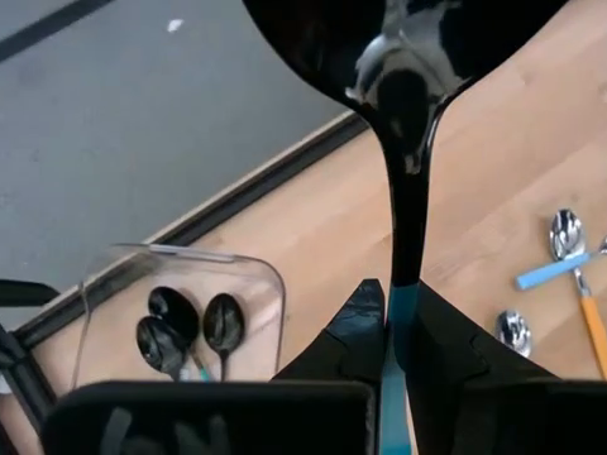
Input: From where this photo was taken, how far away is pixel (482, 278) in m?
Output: 0.43
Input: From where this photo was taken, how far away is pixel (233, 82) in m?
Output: 1.38
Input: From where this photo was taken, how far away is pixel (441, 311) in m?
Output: 0.08
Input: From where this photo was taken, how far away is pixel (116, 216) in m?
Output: 1.32
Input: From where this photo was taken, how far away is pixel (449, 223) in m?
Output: 0.44
